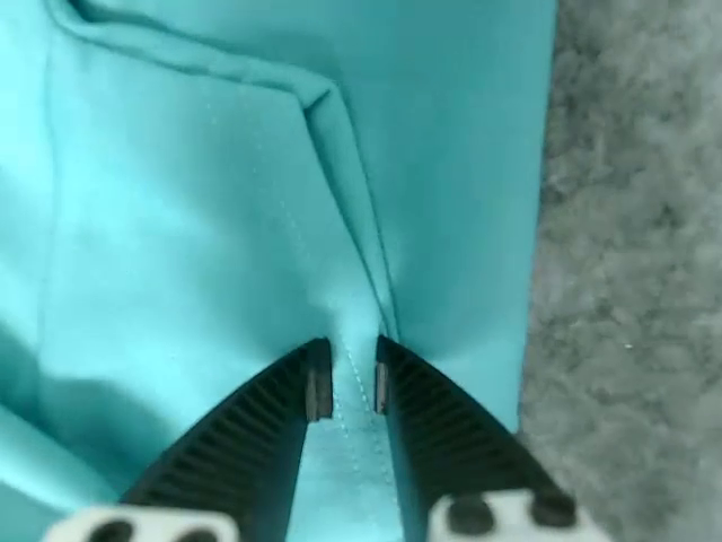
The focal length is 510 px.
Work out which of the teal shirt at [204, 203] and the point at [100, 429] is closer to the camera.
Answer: teal shirt at [204, 203]
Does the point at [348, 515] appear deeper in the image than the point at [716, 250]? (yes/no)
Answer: Yes.
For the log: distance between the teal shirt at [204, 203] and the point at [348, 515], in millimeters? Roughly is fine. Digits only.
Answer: 102
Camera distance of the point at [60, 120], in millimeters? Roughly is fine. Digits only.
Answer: 104
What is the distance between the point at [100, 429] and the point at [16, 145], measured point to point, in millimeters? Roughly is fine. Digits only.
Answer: 76
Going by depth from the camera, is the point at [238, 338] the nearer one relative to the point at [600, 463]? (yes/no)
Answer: Yes.
